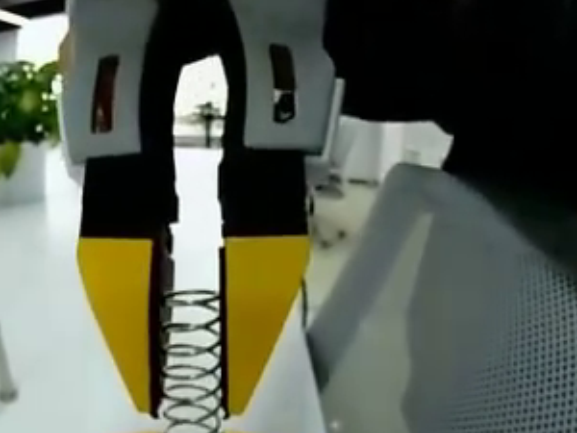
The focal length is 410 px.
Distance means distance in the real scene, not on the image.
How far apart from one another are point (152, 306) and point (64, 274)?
1.268 feet

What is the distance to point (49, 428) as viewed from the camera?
189mm

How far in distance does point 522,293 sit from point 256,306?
0.500 feet

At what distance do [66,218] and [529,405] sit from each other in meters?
0.700

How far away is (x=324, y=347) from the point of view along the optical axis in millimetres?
333

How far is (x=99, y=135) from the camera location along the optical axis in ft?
0.332

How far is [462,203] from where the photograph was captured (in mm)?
247

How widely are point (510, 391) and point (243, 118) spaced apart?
0.549 ft

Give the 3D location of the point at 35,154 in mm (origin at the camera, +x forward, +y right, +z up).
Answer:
(715, -512, 136)

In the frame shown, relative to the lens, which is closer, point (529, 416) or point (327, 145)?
point (327, 145)

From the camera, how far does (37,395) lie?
0.699ft

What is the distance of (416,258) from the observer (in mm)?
268

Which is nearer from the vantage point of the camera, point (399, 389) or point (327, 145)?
point (327, 145)

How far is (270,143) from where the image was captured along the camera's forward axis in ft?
0.348

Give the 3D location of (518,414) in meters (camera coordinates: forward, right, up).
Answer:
(0.148, 0.109, -0.084)

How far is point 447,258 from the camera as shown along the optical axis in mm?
242

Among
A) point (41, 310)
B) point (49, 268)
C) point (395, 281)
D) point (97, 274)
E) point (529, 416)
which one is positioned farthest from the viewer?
point (49, 268)

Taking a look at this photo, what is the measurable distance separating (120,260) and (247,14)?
0.266ft

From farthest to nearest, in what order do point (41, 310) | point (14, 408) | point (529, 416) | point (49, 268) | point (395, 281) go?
1. point (49, 268)
2. point (41, 310)
3. point (395, 281)
4. point (14, 408)
5. point (529, 416)

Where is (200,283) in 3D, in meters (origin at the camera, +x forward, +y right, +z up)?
(0.423, -0.093, -0.072)

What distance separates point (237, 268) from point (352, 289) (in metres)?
0.241

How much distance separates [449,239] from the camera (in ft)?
0.807

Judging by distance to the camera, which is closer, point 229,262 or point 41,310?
point 229,262
